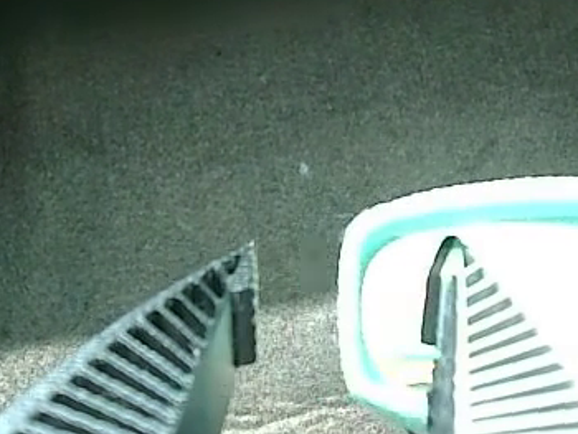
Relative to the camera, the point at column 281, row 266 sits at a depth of 30 cm.
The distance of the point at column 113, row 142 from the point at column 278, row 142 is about 7 cm.
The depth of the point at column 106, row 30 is 31 cm.
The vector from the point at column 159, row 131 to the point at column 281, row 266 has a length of 7 cm.
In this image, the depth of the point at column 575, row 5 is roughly 28 cm.
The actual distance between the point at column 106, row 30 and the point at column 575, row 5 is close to 19 cm.
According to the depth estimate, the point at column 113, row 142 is 31 cm from the camera.
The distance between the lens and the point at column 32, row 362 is 31 cm.
